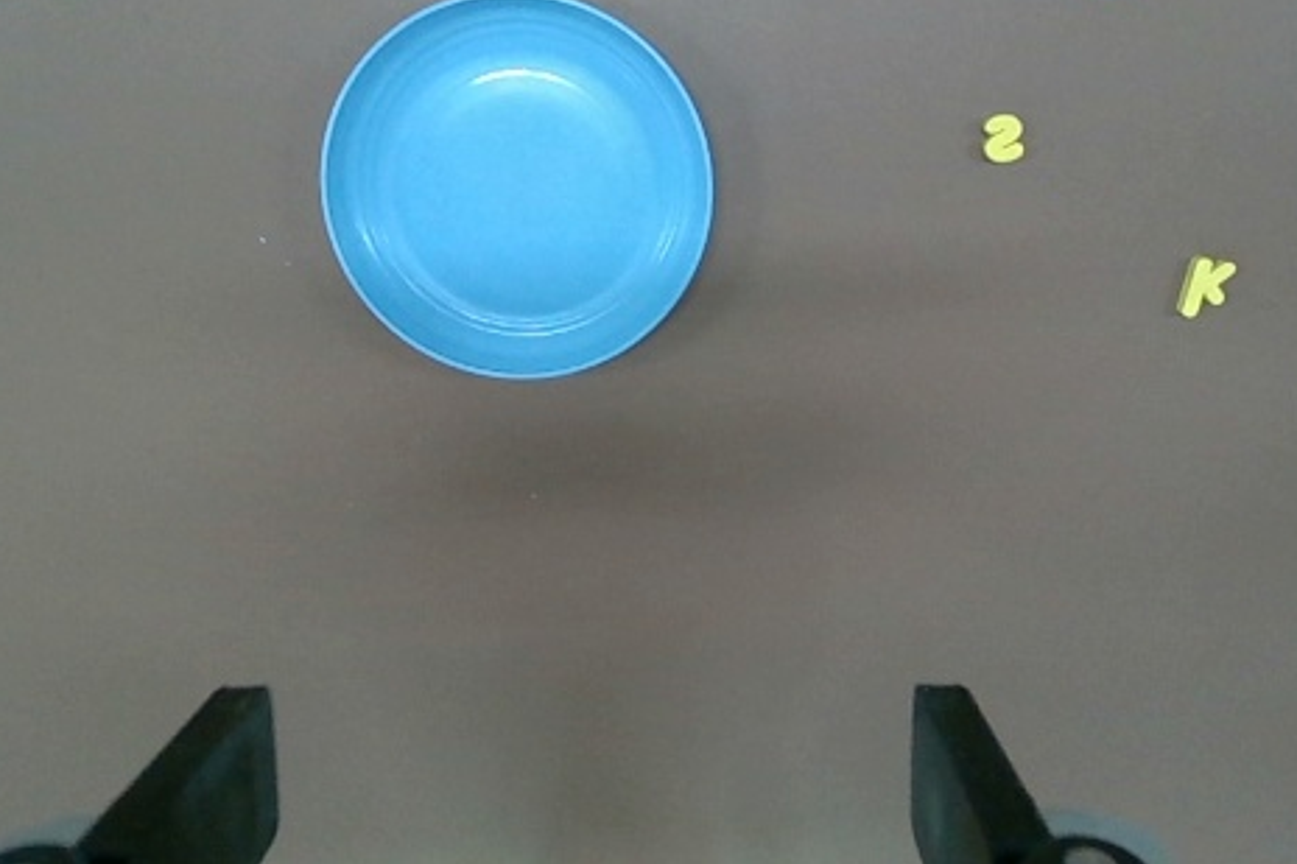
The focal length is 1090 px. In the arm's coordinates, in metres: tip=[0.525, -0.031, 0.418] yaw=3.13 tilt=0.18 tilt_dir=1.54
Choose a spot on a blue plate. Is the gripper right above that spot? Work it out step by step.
Blue plate: pixel (518, 163)
Going straight down, the gripper lands at: (647, 208)
Error right in the picture ≈ -0.066 m
Error up in the picture ≈ 0.024 m
Picture right, in the arm's axes = (cos(yaw), sin(yaw)) = (cos(3.13), sin(3.13)) = (-1.000, 0.012)
Picture up, in the arm's axes = (-sin(yaw), cos(yaw)) = (-0.012, -1.000)
Move = error right * picture right + error up * picture up = -0.066 * (-1.000, 0.012) + 0.024 * (-0.012, -1.000) = (0.066, -0.025) m
Target = tip + move = (0.525, -0.031) + (0.066, -0.025) = (0.591, -0.056) m
Distance to move = sqrt(0.066^2 + (-0.025)^2) = 0.071 m
Lined up (within 0.02 m)? 0.071 >= 0.02, so no
